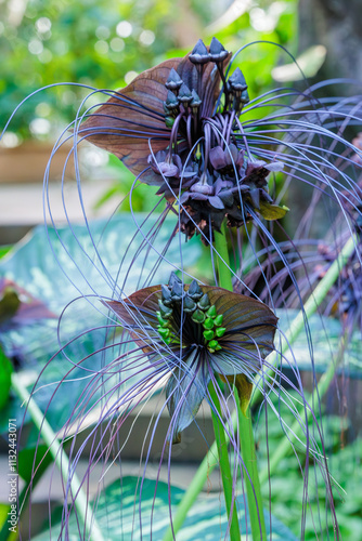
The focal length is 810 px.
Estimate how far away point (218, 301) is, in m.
0.819
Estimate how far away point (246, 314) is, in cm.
82.2
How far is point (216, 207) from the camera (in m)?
0.772
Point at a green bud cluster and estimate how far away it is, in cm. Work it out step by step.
Pixel: (192, 308)
Edges: (162, 289), (220, 337)
Span in pixels = √((220 − 162)² + (337 − 289)²) = 75 px
True span ≈ 7.5 cm
Depth = focal length × true span / span in pixels = 810 × 7.5 / 75 = 81.0 cm
